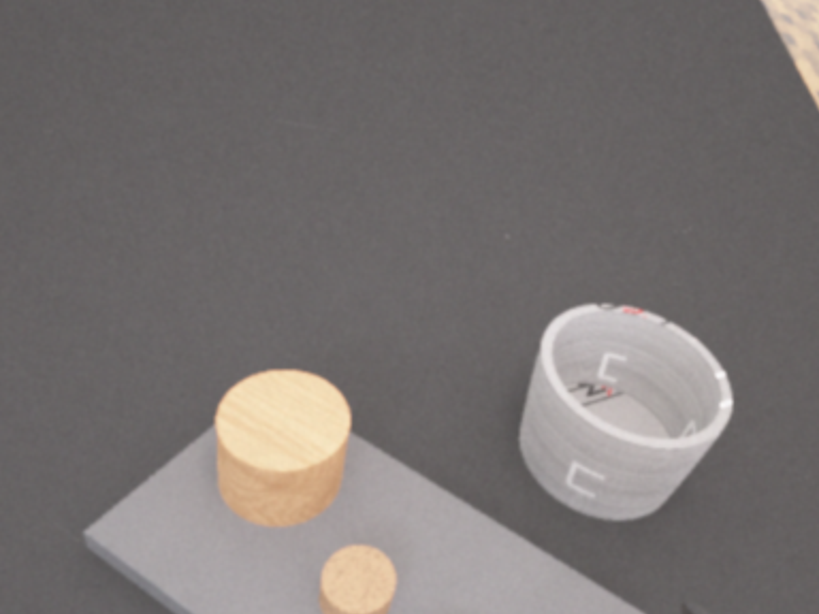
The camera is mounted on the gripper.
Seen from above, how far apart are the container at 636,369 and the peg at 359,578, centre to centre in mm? 124 mm
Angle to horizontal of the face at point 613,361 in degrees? 85 degrees
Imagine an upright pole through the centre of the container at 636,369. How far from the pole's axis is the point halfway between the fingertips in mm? 154 mm
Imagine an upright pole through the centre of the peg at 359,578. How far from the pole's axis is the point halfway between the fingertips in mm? 53 mm
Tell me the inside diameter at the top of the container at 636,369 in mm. 67 mm
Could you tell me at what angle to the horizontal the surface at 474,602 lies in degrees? 0 degrees
